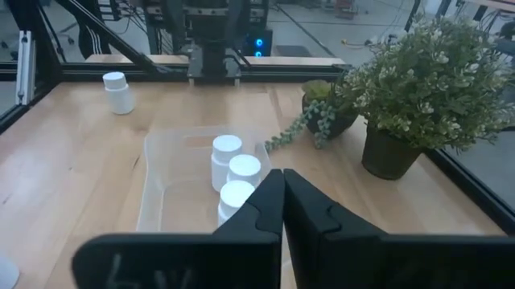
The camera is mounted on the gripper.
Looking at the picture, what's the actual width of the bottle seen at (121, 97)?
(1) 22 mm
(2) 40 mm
2
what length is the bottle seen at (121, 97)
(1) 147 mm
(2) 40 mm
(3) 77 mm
3
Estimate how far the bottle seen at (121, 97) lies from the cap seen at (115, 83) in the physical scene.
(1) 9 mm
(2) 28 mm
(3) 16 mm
2
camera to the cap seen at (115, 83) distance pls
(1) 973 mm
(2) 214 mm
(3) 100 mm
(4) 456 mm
4
